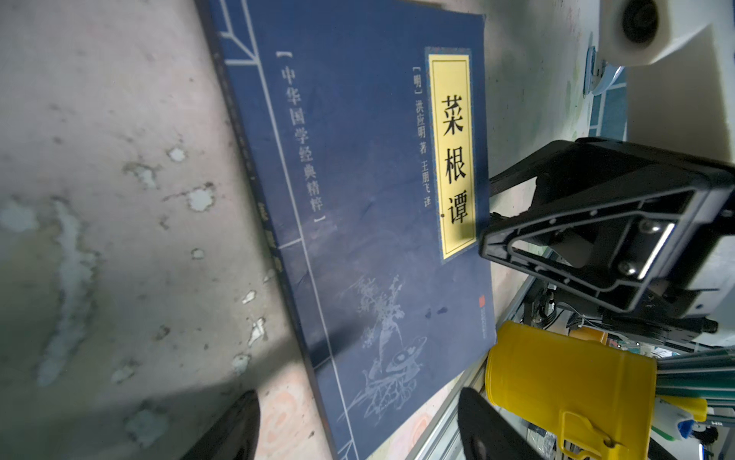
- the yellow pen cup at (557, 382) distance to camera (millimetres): 228
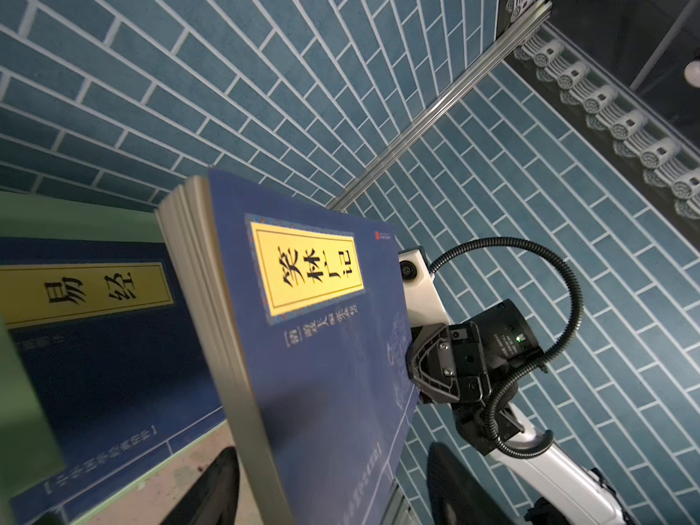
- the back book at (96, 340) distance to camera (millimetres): 150
